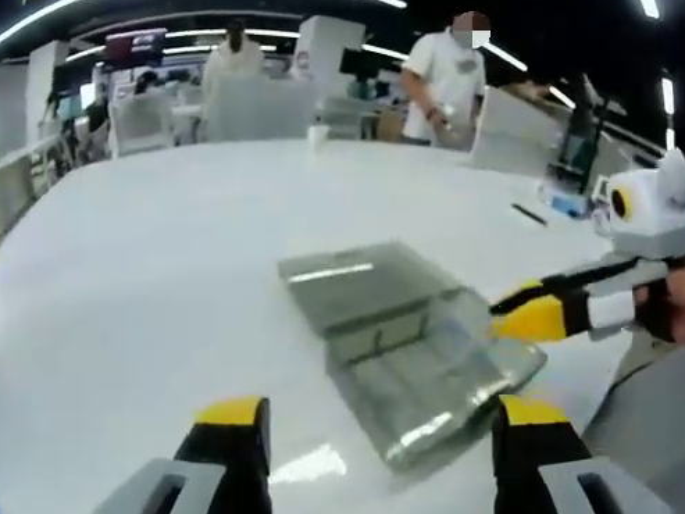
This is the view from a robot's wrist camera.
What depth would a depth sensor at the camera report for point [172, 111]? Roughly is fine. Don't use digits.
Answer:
One hundred sixty-three centimetres.
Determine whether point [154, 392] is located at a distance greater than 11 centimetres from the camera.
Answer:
Yes.
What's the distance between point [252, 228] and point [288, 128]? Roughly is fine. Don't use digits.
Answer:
Ninety-six centimetres.
